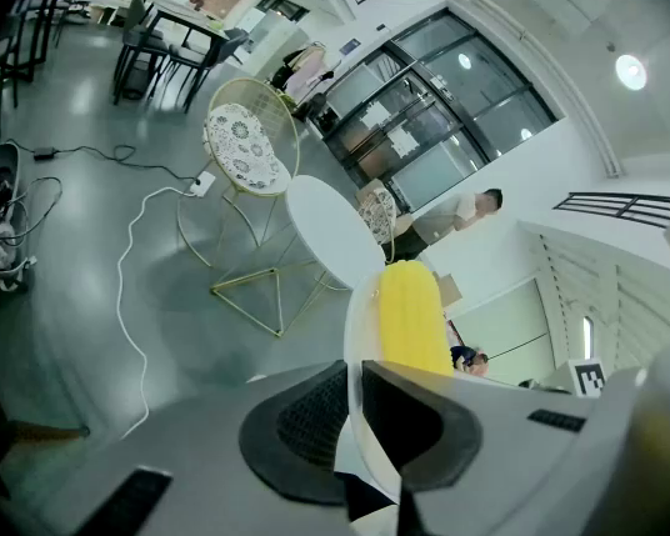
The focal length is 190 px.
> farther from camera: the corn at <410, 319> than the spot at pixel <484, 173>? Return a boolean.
false
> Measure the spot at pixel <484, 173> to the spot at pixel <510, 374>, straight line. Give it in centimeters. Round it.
My estimate is 494 cm.
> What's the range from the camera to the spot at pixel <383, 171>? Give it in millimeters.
That's 3633 mm.
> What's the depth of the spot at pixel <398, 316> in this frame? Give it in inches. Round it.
I'd estimate 5 in.
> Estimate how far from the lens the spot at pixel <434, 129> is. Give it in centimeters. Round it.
It's 298 cm away.
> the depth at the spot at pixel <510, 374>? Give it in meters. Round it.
Close to 3.32 m.
